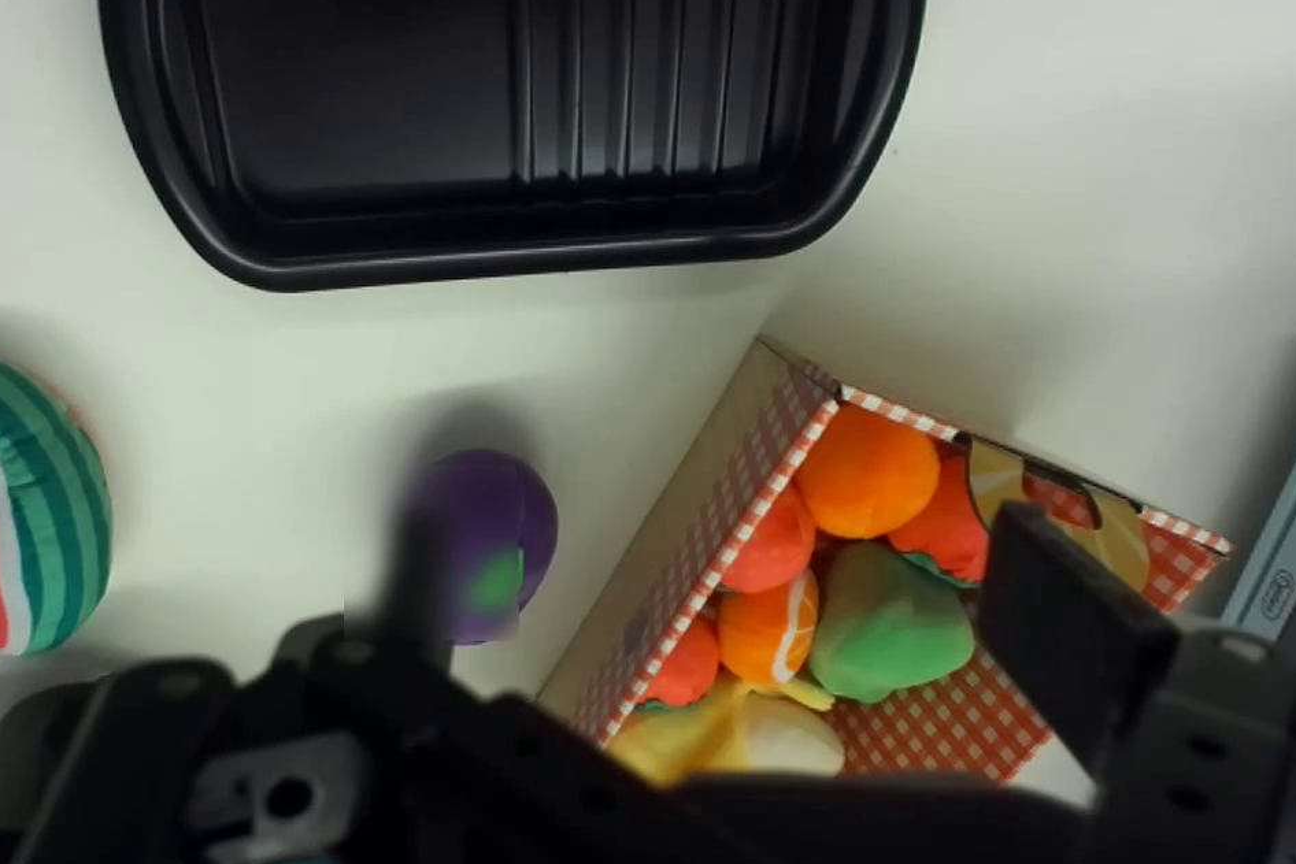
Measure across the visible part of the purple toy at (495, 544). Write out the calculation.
Actual size ≈ 6.8 cm
Edge pixels: (469, 450), (516, 619)
Size in pixels = √((516 − 469)² + (619 − 450)²) = 175 px
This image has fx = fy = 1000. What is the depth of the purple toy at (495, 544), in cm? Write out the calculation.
Depth = focal length × actual size ÷ size in pixels = 1000 × 6.8 ÷ 175 = 38.9 cm
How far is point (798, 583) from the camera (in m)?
0.427
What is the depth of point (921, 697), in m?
0.462
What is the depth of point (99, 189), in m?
0.355
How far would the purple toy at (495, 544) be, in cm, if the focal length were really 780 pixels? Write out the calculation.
Depth = focal length × actual size ÷ size in pixels = 780 × 6.8 ÷ 175 = 30.3 cm
